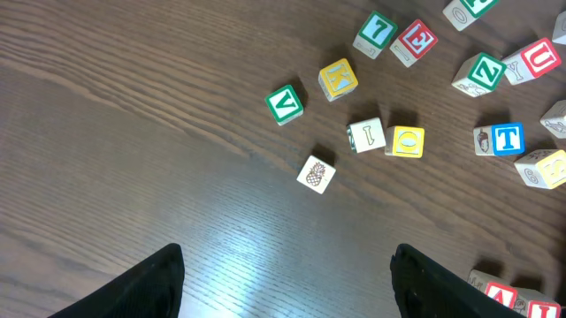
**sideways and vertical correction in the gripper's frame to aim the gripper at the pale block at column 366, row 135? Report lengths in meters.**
0.082m right and 0.034m down.

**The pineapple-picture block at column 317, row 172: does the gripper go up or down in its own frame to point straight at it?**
Down.

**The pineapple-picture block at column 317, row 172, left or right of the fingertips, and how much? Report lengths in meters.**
0.033m right.

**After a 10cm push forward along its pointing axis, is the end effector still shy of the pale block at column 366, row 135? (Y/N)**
Y.

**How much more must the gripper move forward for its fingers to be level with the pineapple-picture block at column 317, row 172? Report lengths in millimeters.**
185mm.

